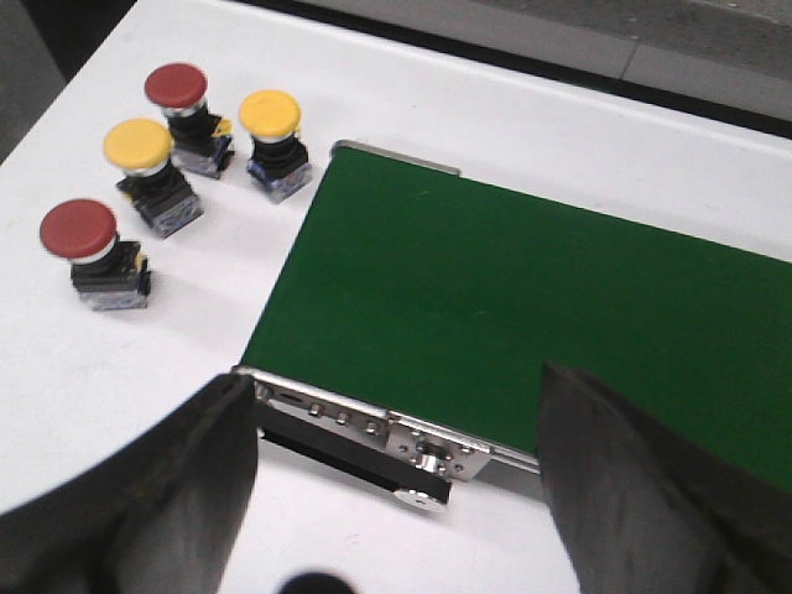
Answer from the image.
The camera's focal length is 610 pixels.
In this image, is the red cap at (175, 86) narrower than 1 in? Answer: no
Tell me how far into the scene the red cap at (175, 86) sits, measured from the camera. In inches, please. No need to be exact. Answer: I'd estimate 15 in.
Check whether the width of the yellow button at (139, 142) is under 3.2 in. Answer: yes
